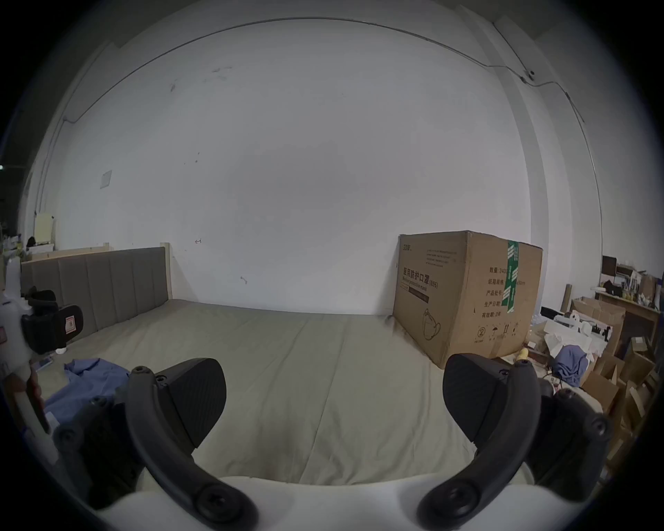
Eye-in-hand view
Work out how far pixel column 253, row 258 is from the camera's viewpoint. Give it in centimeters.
It's 111.0 cm away.
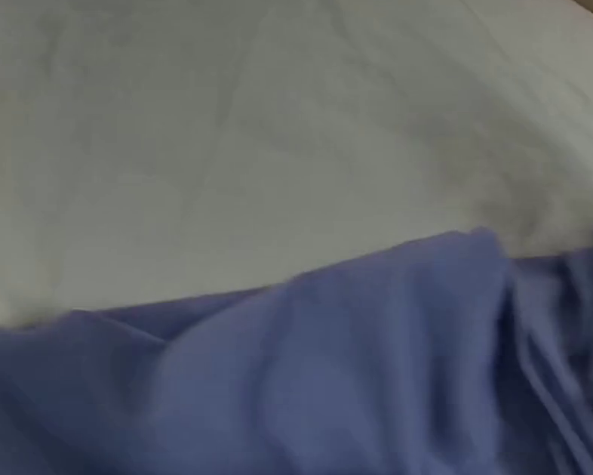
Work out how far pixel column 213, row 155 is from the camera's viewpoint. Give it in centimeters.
It's 22.2 cm away.
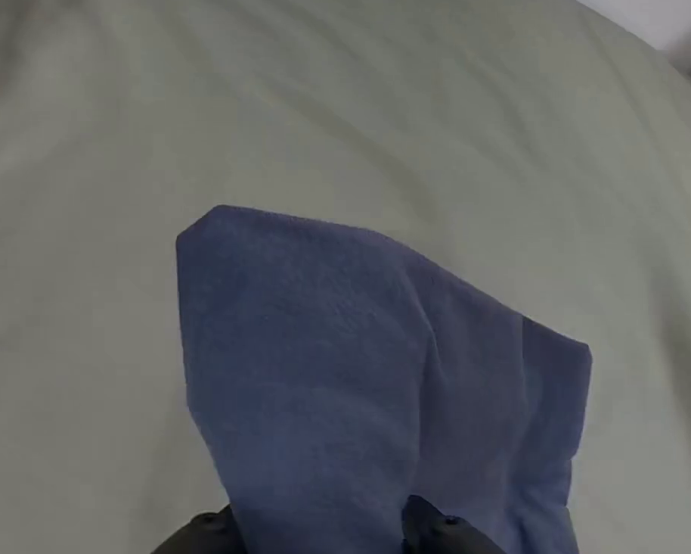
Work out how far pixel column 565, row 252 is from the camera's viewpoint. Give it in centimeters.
It's 30.3 cm away.
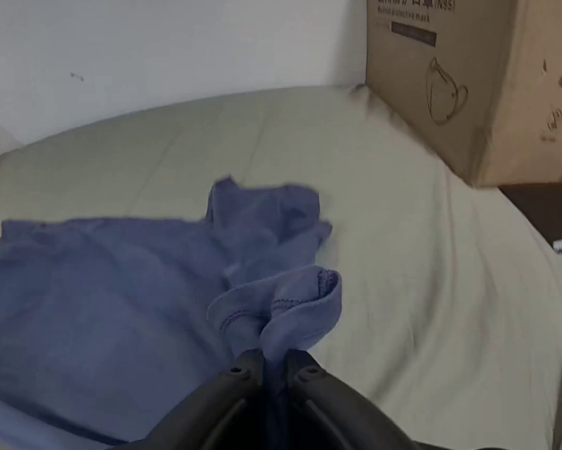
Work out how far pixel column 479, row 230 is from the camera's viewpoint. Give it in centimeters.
It's 36.4 cm away.
